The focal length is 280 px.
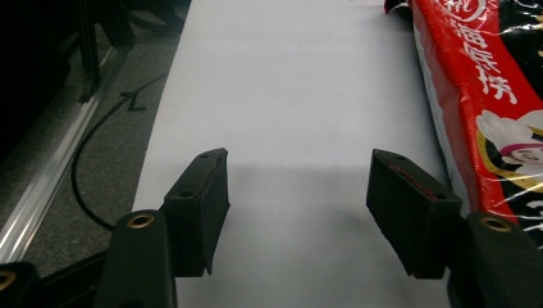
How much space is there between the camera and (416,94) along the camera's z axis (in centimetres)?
15.2

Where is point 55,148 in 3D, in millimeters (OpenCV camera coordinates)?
(-749, -21, 956)

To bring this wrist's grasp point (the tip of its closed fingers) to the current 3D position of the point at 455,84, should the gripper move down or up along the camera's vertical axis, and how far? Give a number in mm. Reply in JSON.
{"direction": "up", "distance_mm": 36}

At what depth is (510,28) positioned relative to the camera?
0.145m

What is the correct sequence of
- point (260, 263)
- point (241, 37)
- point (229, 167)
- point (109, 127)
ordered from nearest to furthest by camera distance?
point (260, 263) < point (229, 167) < point (241, 37) < point (109, 127)

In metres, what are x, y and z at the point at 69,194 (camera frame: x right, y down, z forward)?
(-0.629, 0.124, 0.858)

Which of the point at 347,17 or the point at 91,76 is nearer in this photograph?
the point at 347,17

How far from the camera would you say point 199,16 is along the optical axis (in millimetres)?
197

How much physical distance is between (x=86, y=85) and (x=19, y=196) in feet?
1.594

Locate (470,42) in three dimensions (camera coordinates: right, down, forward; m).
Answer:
(0.099, -0.056, 0.138)

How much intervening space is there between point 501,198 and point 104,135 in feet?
3.665

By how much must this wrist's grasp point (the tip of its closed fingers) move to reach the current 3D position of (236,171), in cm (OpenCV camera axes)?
(-2.6, 0.0, 1.4)

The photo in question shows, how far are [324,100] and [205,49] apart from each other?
8.4cm

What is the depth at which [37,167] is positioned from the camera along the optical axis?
3.005 feet

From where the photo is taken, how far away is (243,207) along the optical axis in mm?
118

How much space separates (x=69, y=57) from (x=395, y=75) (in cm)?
145.2

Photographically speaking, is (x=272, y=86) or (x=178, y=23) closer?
(x=272, y=86)

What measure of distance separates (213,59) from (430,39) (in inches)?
4.69

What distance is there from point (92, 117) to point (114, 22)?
433mm

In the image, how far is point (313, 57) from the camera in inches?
6.71

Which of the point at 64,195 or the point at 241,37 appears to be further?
the point at 64,195

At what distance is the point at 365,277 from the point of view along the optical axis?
0.102 metres

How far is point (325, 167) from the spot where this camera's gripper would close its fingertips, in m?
0.021

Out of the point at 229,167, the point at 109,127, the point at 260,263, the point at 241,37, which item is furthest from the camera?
the point at 109,127

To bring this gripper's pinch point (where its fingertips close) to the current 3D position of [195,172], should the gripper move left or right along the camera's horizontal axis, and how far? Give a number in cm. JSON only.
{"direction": "left", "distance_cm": 3.2}

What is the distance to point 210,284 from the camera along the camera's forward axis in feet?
0.334

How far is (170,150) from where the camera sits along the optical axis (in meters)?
0.134
